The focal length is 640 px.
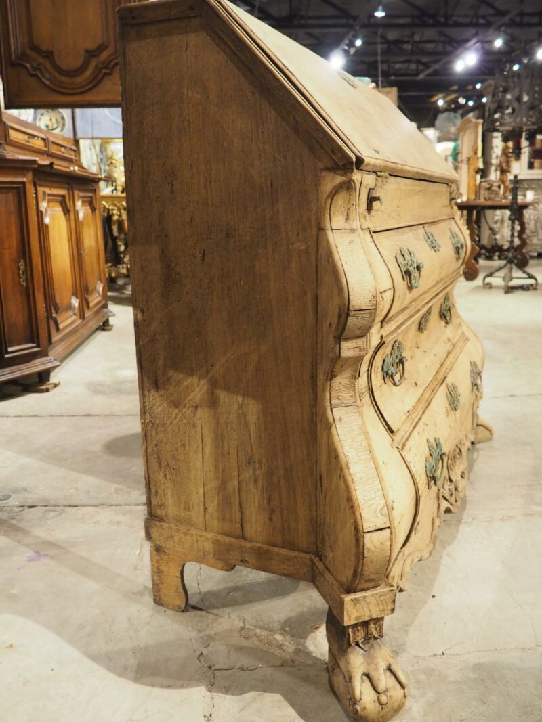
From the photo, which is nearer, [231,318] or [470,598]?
[231,318]

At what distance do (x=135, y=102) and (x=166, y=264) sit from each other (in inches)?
13.7

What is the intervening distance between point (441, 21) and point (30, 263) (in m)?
10.4

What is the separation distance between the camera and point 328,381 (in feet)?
4.20

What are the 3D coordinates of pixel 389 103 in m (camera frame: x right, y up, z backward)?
(0.46, 0.99, -2.46)

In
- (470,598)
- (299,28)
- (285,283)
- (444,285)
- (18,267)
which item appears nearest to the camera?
(285,283)

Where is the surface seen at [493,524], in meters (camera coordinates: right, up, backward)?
(0.73, -0.53, -2.09)

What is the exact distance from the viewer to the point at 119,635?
155 cm

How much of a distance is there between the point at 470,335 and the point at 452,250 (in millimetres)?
606

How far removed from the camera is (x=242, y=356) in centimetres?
138

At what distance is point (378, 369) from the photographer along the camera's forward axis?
1.51 meters

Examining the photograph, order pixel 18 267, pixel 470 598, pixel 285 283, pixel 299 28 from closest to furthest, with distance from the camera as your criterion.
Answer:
1. pixel 285 283
2. pixel 470 598
3. pixel 18 267
4. pixel 299 28

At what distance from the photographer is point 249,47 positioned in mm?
1202

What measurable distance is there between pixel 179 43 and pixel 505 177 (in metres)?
8.71

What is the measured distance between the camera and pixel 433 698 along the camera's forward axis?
1.34m

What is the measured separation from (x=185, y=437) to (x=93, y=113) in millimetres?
6754

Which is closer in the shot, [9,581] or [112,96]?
[9,581]

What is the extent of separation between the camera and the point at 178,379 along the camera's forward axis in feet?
4.81

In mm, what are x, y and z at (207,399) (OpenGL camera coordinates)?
(-143, -87, -1443)

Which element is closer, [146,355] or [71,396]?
[146,355]

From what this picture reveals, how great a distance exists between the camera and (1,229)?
339 centimetres

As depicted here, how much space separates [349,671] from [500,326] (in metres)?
4.40

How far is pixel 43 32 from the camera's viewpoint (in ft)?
9.53
